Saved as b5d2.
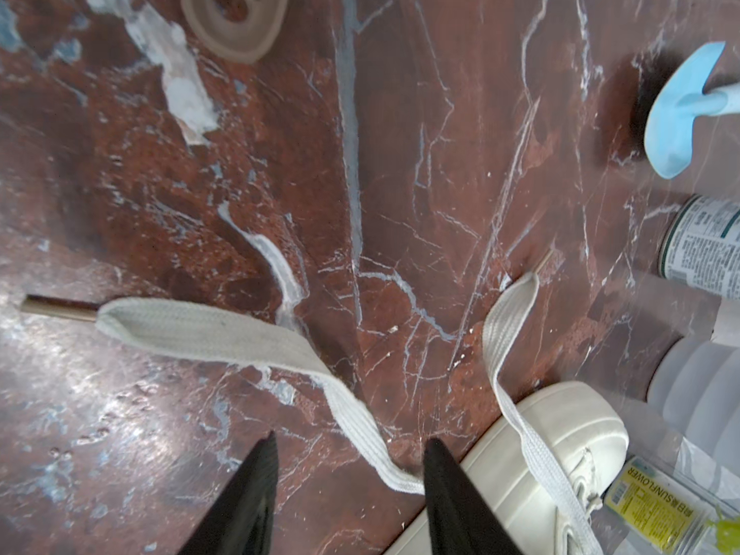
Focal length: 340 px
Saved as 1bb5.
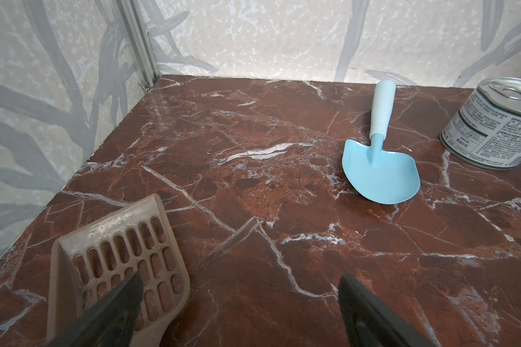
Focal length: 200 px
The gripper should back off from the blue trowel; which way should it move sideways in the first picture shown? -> left
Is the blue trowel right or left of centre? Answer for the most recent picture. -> right
